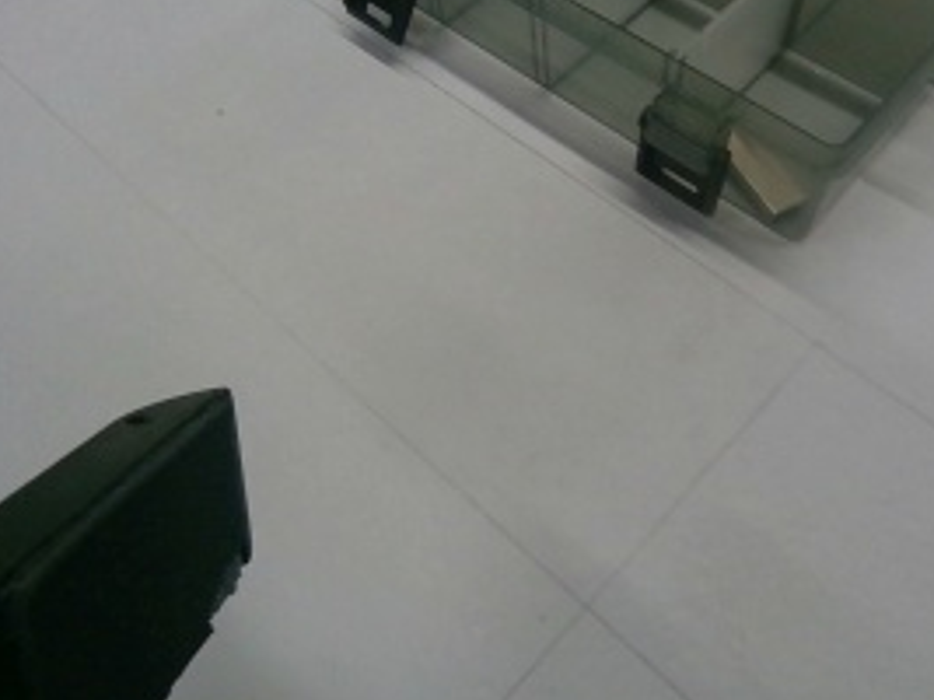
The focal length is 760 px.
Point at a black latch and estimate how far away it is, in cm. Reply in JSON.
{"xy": [687, 131], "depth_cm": 19.8}
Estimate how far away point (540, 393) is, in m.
0.202
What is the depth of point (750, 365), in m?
0.202
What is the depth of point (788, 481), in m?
0.188
